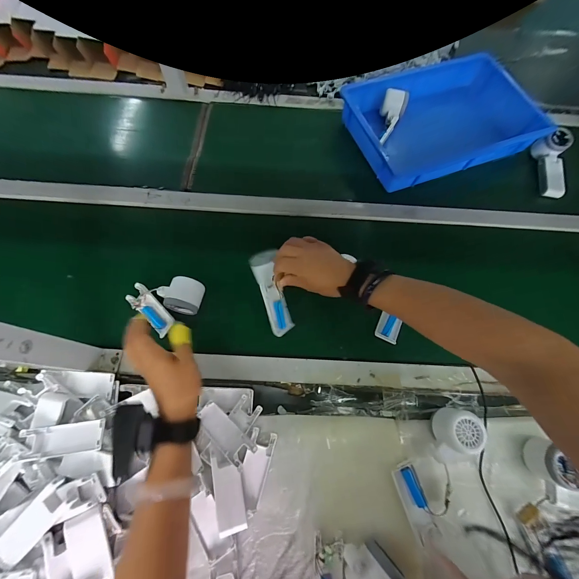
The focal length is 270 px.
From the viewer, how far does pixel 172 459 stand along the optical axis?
0.29m

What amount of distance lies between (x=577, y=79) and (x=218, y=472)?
166.6 cm

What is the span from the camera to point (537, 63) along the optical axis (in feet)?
3.80

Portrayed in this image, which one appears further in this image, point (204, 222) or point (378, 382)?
point (204, 222)

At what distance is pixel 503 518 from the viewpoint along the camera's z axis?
1.297 feet

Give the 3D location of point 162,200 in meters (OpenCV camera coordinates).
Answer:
(-0.275, -0.194, 0.585)

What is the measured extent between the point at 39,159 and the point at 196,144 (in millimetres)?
883

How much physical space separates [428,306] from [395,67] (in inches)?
29.13

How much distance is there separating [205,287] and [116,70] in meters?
0.72

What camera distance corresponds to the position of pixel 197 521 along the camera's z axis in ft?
1.21

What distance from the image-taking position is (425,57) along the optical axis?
28.98 inches

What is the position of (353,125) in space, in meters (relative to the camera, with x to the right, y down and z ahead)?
(0.155, -0.395, 0.647)

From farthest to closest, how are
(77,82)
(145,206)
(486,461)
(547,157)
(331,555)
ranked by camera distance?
(77,82) > (547,157) > (145,206) > (486,461) > (331,555)

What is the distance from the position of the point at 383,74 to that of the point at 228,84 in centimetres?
40.4

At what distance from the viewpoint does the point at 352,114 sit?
0.63 metres

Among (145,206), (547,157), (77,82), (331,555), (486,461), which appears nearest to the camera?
(331,555)

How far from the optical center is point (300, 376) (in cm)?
46.0

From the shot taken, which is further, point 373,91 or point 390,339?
point 373,91

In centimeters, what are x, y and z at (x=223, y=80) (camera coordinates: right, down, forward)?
(-17.5, -55.2, 71.0)

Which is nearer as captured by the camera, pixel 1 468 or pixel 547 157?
pixel 1 468

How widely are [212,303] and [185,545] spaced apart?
0.32 meters

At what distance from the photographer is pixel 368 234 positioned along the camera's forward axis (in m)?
0.66

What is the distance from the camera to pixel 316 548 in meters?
0.36
